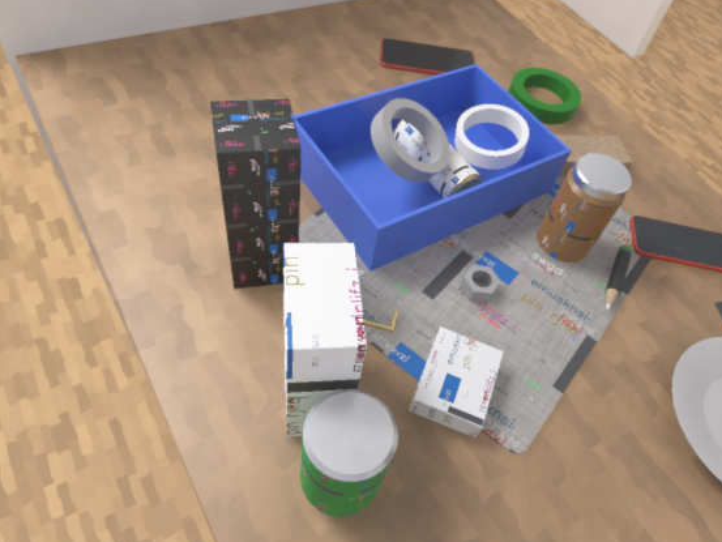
From where the picture was taken, the phone near [683, 244] is about 741 millimetres away.
From the viewpoint of this photo, the point at [691, 298] is 700 millimetres away.
The photo places the can near [346, 451] at a depth of 430 millimetres.
Between the point at [248, 238] and the point at [471, 220], the one more in the foreground is the point at [248, 238].
Comparing the point at [109, 60] with the point at [430, 418], the object at greater depth is the point at [109, 60].
The distance separating the can near [346, 451] and the phone near [683, 244] is roughly 566 millimetres.
The camera is separated from the point at [297, 86] by 867 millimetres.
Seen from the camera, the point at [488, 274] lies at a depth of 662 millimetres.
